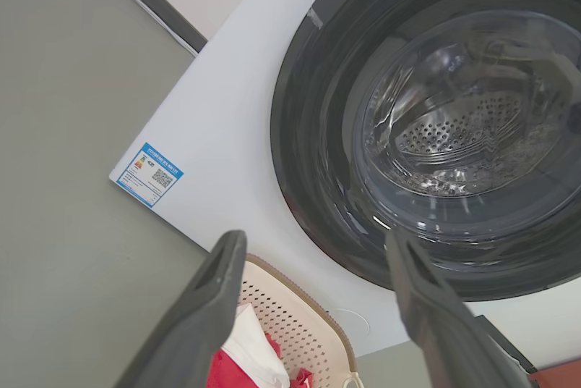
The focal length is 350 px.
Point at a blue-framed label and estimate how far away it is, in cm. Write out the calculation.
Position in the image: (151, 174)
Edge pixels: (130, 161), (165, 190)
Apparent size = √((165 − 130)² + (190 − 161)²) = 45 px
Physical size ≈ 6.7 cm
Depth = focal length × physical size / apparent size = 350 × 6.7 / 45 = 52.1 cm
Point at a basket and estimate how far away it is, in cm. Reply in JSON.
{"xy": [311, 339], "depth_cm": 60.1}
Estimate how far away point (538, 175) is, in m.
0.466
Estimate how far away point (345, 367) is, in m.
0.573
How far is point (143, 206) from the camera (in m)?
0.603
